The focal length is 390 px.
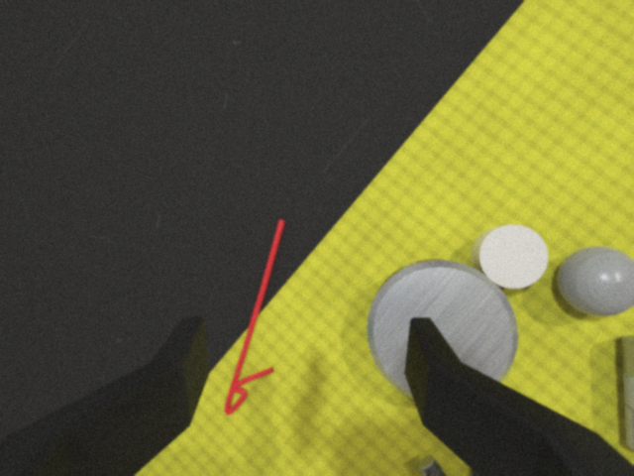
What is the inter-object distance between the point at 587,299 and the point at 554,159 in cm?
9.1

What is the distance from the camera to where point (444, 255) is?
0.258 metres

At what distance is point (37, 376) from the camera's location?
31.8 cm

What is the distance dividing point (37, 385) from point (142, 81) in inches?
10.22

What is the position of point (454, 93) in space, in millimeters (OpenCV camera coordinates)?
(91, -96, 259)

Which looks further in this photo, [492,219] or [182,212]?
[182,212]

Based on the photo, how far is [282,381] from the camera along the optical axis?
10.92 inches

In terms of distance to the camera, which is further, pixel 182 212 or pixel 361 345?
pixel 182 212

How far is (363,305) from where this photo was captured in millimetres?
268

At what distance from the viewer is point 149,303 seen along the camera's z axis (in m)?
0.300

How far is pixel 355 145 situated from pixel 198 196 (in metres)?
0.123

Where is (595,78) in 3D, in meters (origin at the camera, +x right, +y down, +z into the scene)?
(0.174, -0.099, 0.243)

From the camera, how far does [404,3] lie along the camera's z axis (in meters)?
0.268

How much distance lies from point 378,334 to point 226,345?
0.120m

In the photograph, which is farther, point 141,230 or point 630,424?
point 141,230

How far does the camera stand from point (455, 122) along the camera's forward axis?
0.849 ft

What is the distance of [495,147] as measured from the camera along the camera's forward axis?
25.3cm

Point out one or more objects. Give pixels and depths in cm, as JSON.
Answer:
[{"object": "ball", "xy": [597, 281], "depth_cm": 20.6}, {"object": "cap", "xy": [510, 256], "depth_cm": 22.7}, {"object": "can", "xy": [453, 310], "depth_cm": 22.3}]
